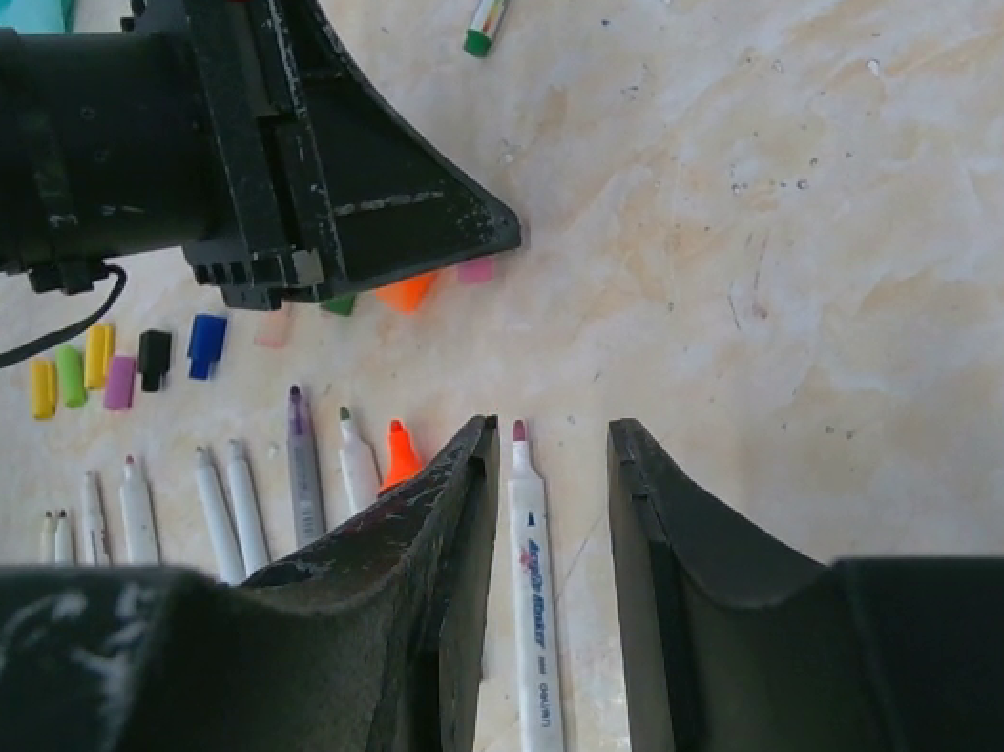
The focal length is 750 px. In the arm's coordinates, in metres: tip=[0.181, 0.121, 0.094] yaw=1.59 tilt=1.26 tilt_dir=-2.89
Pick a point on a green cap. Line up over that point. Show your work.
Green cap: pixel (480, 44)
Where the gripper would land: (729, 493)
Error right in the picture ~ -0.089 m
Error up in the picture ~ 0.188 m
Picture right, in the arm's axes = (cos(yaw), sin(yaw)) = (cos(1.59), sin(1.59)) = (-0.019, 1.000)
Picture up, in the arm's axes = (-sin(yaw), cos(yaw)) = (-1.000, -0.019)
Move = error right * picture right + error up * picture up = -0.089 * (-0.019, 1.000) + 0.188 * (-1.000, -0.019) = (-0.186, -0.093) m
New position = tip + move = (0.181, 0.121) + (-0.186, -0.093) = (-0.005, 0.028) m
Length of the move = sqrt((-0.186)**2 + (-0.093)**2) = 0.208 m
Lined up to begin with (within 0.02 m)? 0.208 >= 0.02, so no
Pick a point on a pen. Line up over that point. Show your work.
Pen: pixel (300, 441)
Where the gripper would land: (729, 493)
Error right in the picture ~ -0.188 m
Error up in the picture ~ 0.033 m
Picture right, in the arm's axes = (cos(yaw), sin(yaw)) = (cos(1.59), sin(1.59)) = (-0.019, 1.000)
Picture up, in the arm's axes = (-sin(yaw), cos(yaw)) = (-1.000, -0.019)
Move = error right * picture right + error up * picture up = -0.188 * (-0.019, 1.000) + 0.033 * (-1.000, -0.019) = (-0.029, -0.189) m
New position = tip + move = (0.181, 0.121) + (-0.029, -0.189) = (0.152, -0.068) m
Length of the move = sqrt((-0.029)**2 + (-0.189)**2) = 0.191 m
Lined up to begin with (within 0.02 m)? 0.191 >= 0.02, so no
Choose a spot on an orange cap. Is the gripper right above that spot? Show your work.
Orange cap: pixel (397, 460)
Where the gripper would land: (729, 493)
Error right in the picture ~ -0.123 m
Error up in the picture ~ 0.018 m
Picture right, in the arm's axes = (cos(yaw), sin(yaw)) = (cos(1.59), sin(1.59)) = (-0.019, 1.000)
Picture up, in the arm's axes = (-sin(yaw), cos(yaw)) = (-1.000, -0.019)
Move = error right * picture right + error up * picture up = -0.123 * (-0.019, 1.000) + 0.018 * (-1.000, -0.019) = (-0.016, -0.123) m
New position = tip + move = (0.181, 0.121) + (-0.016, -0.123) = (0.165, -0.002) m
Length of the move = sqrt((-0.016)**2 + (-0.123)**2) = 0.124 m
Lined up (within 0.02 m)? 0.124 >= 0.02, so no
